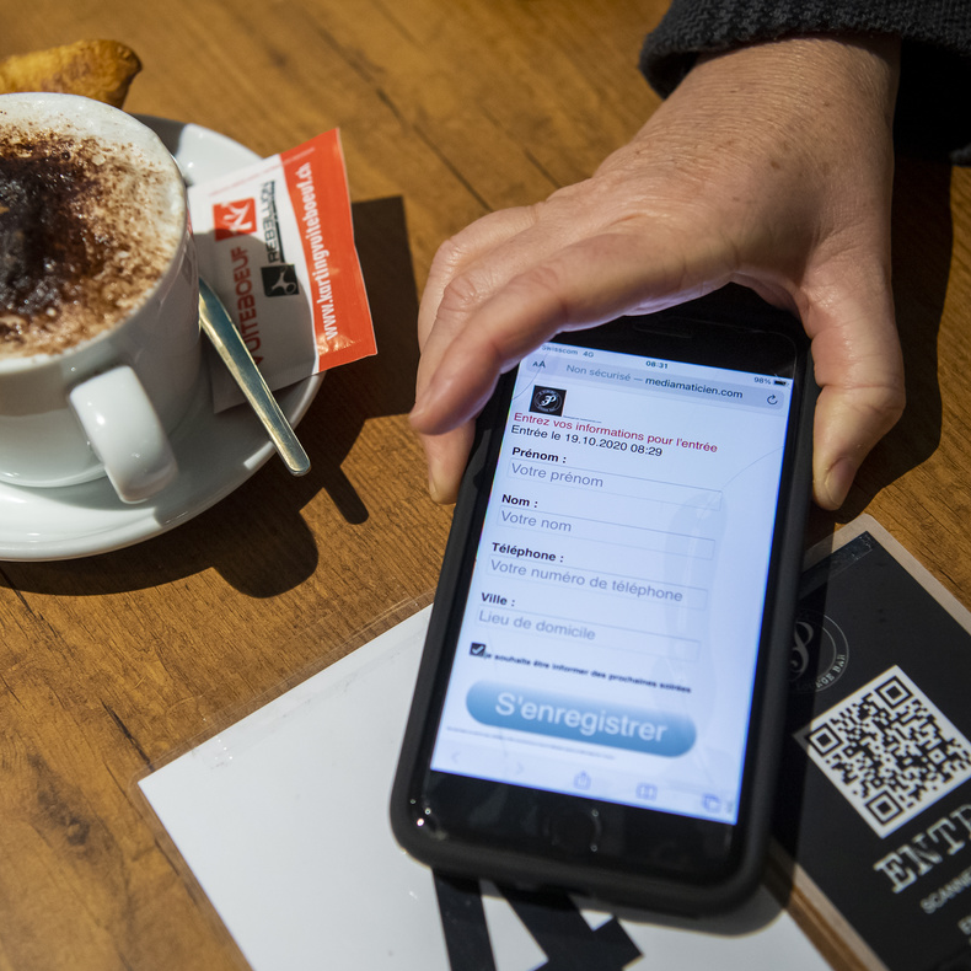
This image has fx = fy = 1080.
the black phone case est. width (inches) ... 3
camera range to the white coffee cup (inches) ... 9
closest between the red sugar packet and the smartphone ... smartphone
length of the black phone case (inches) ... 5
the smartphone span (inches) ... 6
